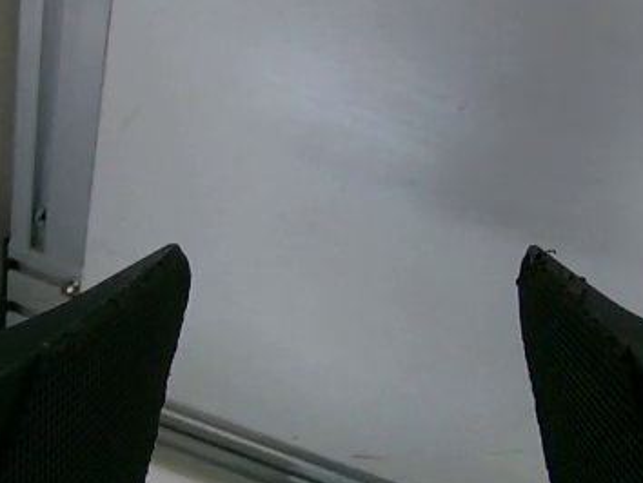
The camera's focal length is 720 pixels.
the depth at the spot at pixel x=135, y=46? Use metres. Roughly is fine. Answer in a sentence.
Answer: The spot at pixel x=135, y=46 sits 0.27 metres from the camera.
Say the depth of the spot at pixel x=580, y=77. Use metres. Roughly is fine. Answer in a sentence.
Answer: The camera's distance to the spot at pixel x=580, y=77 comes out to 0.23 metres.
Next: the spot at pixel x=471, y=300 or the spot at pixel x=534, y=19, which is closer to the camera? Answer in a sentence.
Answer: From the camera's viewpoint, the closer of the spot at pixel x=471, y=300 and the spot at pixel x=534, y=19 is the spot at pixel x=534, y=19.
